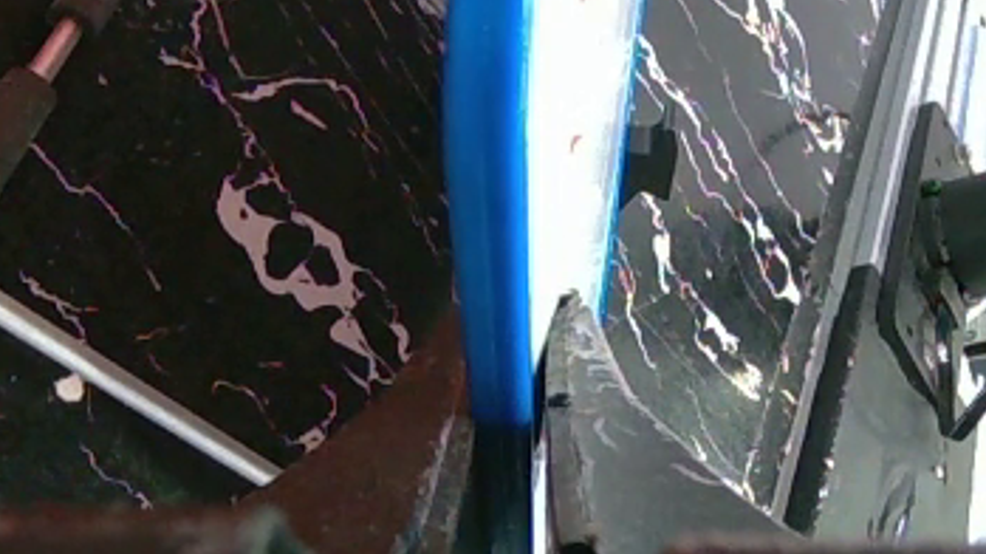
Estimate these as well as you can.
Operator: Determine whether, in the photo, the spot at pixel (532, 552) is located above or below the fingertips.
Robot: below
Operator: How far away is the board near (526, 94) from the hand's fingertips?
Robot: 7.4 centimeters
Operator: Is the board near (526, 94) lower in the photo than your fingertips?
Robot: no
